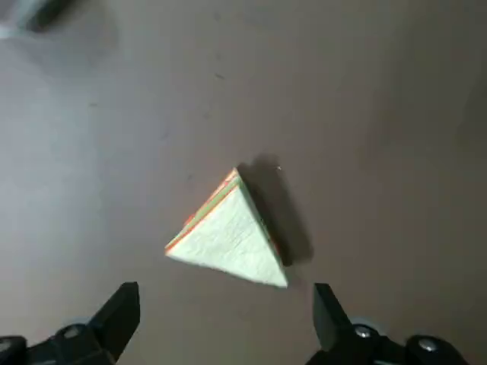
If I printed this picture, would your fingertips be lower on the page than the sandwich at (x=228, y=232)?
Yes.
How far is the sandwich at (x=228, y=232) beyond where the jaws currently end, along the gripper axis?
About 5.9 inches, forward only.
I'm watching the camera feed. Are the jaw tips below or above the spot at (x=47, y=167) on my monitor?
The jaw tips appear below the spot at (x=47, y=167) in the 2D image.
